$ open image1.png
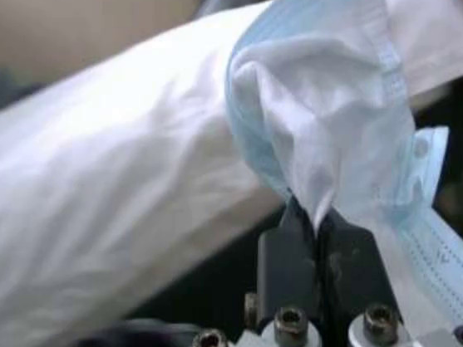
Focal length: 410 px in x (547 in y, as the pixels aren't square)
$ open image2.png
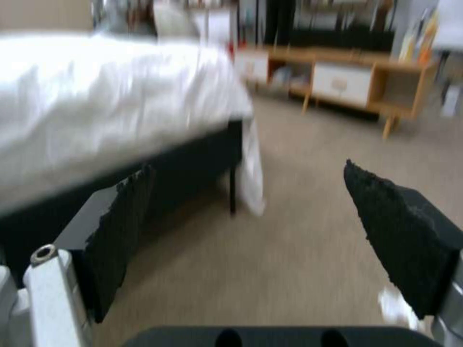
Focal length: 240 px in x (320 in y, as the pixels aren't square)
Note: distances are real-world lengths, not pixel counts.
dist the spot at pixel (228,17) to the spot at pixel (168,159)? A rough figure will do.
3452 mm
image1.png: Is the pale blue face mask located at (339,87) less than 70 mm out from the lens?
No
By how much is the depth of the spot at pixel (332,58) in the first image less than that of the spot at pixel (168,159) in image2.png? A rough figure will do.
610 mm
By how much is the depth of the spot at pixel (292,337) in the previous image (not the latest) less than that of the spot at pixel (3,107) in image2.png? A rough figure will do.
349 mm
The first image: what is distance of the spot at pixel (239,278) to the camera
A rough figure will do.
718 mm
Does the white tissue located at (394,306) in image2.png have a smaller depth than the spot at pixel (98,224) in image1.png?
No
